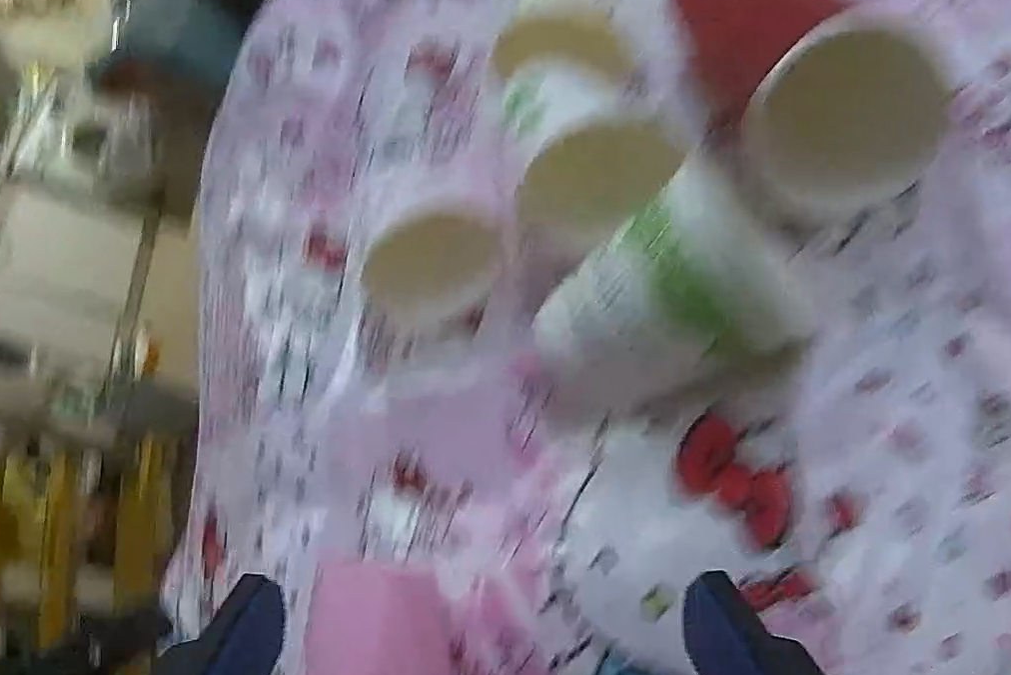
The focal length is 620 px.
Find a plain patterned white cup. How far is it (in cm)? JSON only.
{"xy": [694, 287], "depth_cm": 17.2}
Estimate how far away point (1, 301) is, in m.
1.852
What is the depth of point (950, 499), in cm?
15.0
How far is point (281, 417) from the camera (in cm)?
36.7
